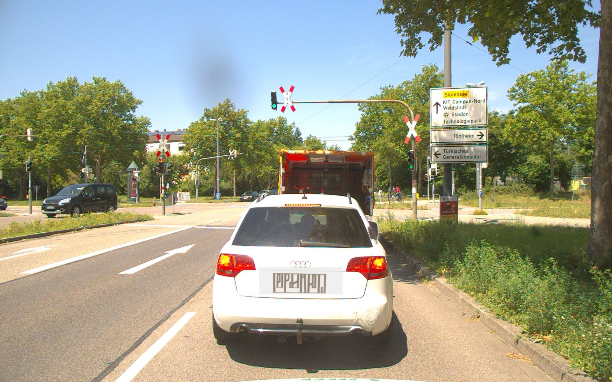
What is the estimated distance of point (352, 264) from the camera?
4.32 meters

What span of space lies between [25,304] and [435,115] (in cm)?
1495

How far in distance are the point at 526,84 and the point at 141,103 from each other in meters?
49.2

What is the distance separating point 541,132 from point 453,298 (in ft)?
154

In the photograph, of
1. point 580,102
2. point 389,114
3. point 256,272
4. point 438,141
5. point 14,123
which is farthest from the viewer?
point 14,123

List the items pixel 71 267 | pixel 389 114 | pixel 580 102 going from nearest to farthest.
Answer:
pixel 71 267 < pixel 580 102 < pixel 389 114

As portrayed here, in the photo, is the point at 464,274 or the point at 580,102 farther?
the point at 580,102

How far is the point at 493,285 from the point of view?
21.3 ft

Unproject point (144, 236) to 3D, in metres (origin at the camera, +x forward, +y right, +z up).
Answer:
(16.43, -5.32, -1.48)

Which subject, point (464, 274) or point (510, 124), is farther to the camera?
point (510, 124)

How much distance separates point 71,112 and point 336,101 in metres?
51.3

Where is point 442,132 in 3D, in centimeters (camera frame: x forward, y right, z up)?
(1848, 472, 189)

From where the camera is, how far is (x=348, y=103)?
24693mm

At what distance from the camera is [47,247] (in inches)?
528

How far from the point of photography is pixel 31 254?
11809 mm

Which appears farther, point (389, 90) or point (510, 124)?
point (389, 90)

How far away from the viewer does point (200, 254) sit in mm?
11989

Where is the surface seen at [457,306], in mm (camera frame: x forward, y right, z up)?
(6855, 1953, -1510)

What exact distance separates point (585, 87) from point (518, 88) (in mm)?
6155

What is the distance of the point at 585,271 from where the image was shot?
285 inches

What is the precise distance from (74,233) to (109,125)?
52623mm

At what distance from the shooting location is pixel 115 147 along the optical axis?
2805 inches

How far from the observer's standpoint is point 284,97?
25.7m
